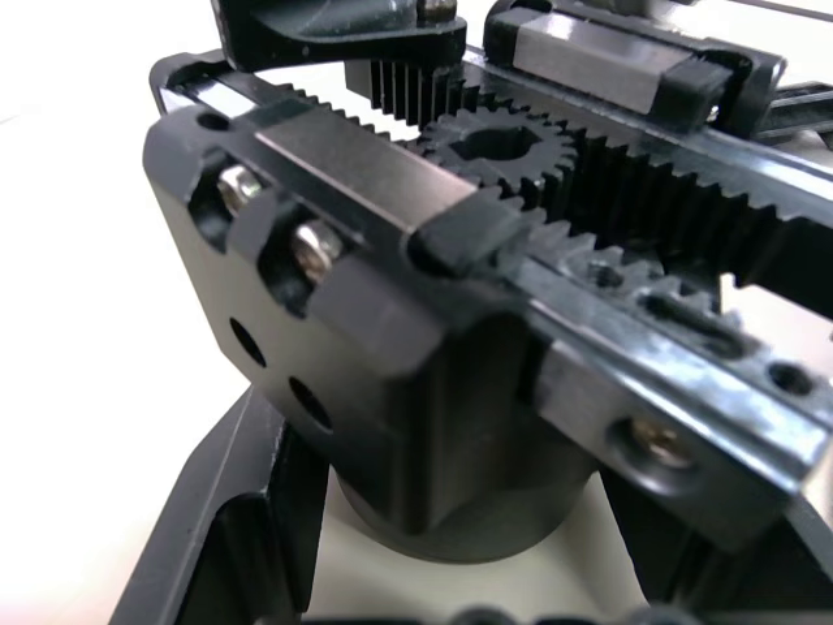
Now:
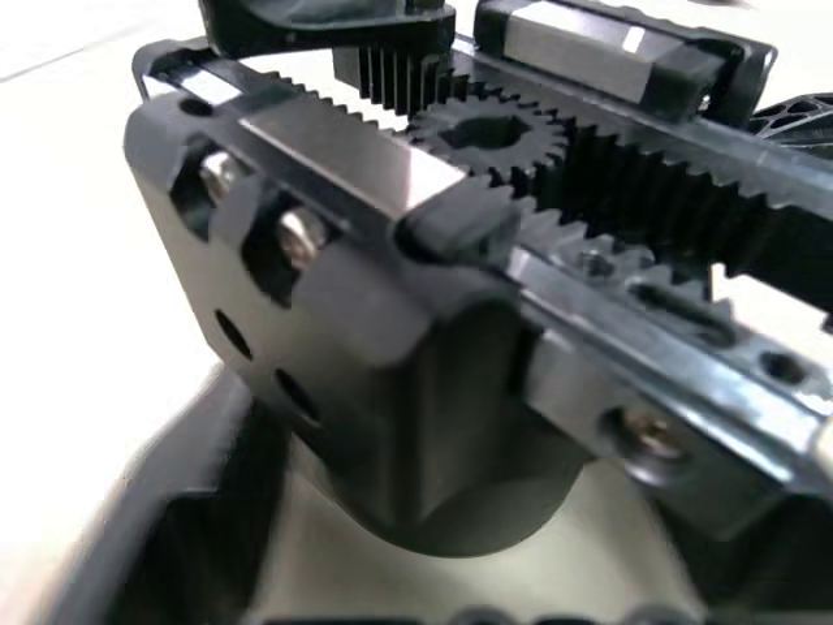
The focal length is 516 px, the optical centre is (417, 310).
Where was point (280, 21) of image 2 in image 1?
moved
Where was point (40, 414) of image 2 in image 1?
[85, 447]
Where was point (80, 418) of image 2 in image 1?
[125, 447]
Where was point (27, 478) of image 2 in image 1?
[84, 506]
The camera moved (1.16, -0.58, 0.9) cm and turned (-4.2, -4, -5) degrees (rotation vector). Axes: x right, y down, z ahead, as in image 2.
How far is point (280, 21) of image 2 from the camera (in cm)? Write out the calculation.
In image 1: it moved, so can't triangulate
Depth ≈ 5.8 cm
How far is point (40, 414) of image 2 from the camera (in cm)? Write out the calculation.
In image 1: (85, 447)
Lens distortion: small
With the camera's turn undone = (85, 447) rotated by (4.2, 4, 5) degrees = (130, 376)
Parallax in x = 130 − 40 = 90 px
Pixels from centre = 130 − 417 = -287 px
Depth = (focal length × move right − pixels from centre × move ahead) ÷ parallax = (516 × 1.16 − (-287) × 0.9) ÷ 90 = (598.56 − (-258.3)) ÷ 90 = 856.86 ÷ 90 = 9.5 cm
